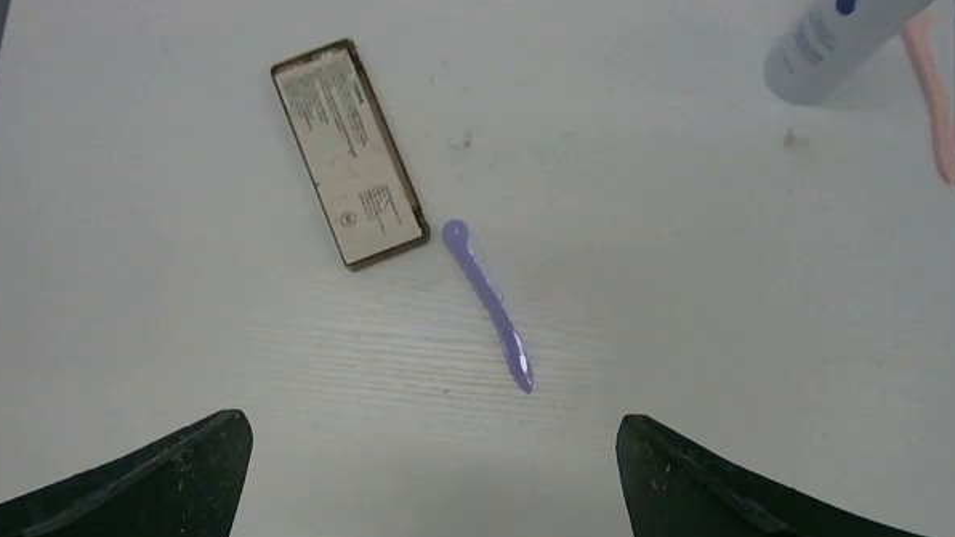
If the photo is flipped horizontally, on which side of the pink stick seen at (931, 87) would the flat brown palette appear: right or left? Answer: right
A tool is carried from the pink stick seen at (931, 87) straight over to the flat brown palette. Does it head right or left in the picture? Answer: left
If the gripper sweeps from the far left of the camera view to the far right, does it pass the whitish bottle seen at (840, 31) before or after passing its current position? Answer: after
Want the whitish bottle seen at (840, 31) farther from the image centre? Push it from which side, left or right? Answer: left
